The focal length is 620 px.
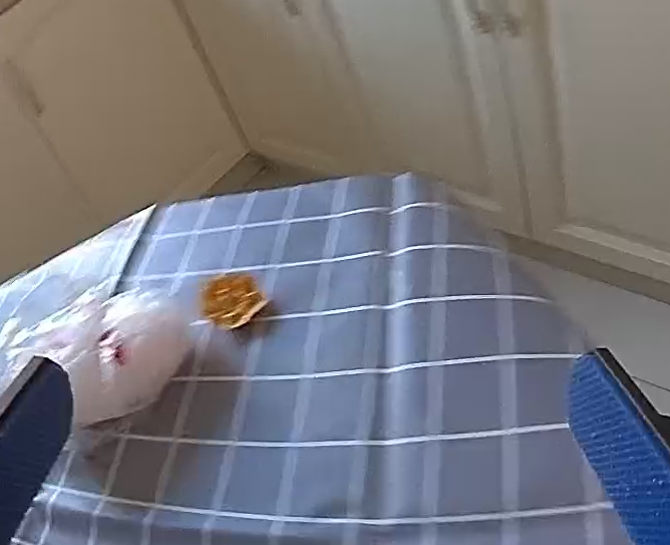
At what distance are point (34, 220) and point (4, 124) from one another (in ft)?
0.731

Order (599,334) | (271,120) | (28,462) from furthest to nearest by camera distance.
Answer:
1. (271,120)
2. (599,334)
3. (28,462)

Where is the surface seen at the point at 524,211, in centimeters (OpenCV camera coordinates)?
(34.4, -10.6, 108.7)

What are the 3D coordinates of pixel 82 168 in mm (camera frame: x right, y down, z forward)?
(-556, -219, 1271)

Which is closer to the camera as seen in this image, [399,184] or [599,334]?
[399,184]

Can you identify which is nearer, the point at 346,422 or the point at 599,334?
the point at 346,422

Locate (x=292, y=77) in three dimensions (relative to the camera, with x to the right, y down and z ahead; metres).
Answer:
(-0.088, -0.402, 1.237)

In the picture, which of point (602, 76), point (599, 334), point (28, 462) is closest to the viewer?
point (28, 462)

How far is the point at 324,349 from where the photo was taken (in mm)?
319

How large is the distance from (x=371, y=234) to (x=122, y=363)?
159mm

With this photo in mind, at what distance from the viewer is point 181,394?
0.327m

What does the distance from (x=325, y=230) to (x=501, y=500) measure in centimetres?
19.9

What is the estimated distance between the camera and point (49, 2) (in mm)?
1069

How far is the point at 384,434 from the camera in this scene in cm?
27.6

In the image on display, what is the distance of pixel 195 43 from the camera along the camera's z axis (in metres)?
1.361

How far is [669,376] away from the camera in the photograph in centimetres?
94.0

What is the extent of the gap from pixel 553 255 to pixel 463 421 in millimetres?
946

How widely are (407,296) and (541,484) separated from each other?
0.125m

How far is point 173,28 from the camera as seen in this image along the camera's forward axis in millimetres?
1300

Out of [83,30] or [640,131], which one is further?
[83,30]

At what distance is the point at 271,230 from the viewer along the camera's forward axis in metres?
0.392

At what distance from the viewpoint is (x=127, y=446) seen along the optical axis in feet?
1.030

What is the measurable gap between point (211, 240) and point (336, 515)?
212 millimetres
